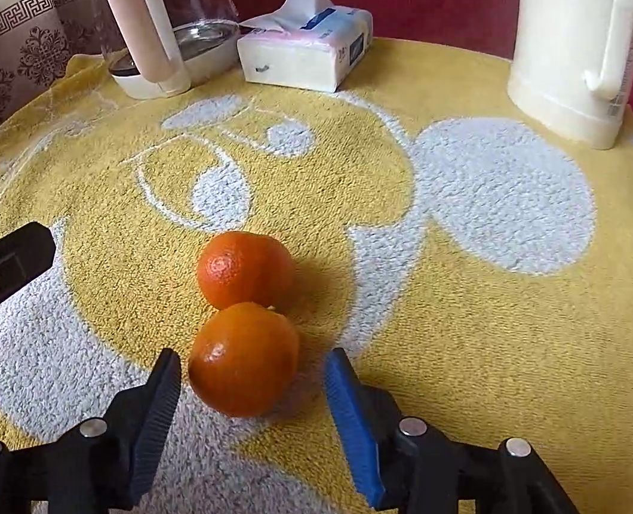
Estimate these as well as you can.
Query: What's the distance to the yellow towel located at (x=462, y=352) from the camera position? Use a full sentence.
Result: Relative to the camera, the yellow towel located at (x=462, y=352) sits at a depth of 14.2 centimetres.
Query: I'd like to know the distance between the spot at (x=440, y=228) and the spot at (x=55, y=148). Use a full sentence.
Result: The straight-line distance between the spot at (x=440, y=228) and the spot at (x=55, y=148) is 31.9 centimetres.
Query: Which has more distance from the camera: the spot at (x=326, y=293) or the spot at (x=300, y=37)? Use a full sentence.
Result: Of the two, the spot at (x=300, y=37) and the spot at (x=326, y=293), the farther is the spot at (x=300, y=37).
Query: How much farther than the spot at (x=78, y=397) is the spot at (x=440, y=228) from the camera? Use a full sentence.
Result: With the spot at (x=78, y=397) set to zero depth, the spot at (x=440, y=228) sits at 5.6 centimetres.
